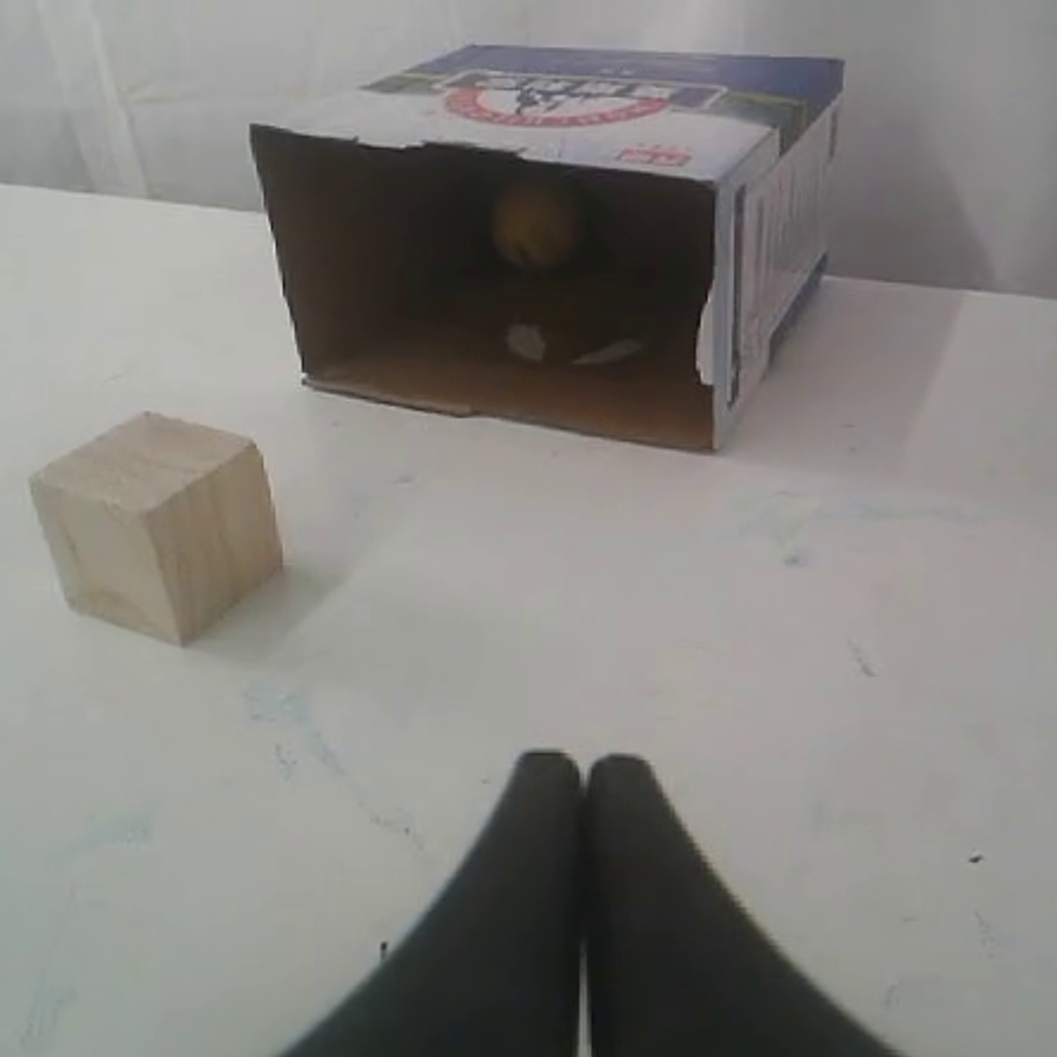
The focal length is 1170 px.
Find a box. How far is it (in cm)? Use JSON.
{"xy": [687, 160], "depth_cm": 50.8}
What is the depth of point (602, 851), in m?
0.092
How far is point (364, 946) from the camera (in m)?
0.340
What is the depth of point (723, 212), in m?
0.496
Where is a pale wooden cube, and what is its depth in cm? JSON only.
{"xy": [160, 523], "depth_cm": 43.3}
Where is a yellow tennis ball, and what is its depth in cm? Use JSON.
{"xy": [540, 226], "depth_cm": 73.3}
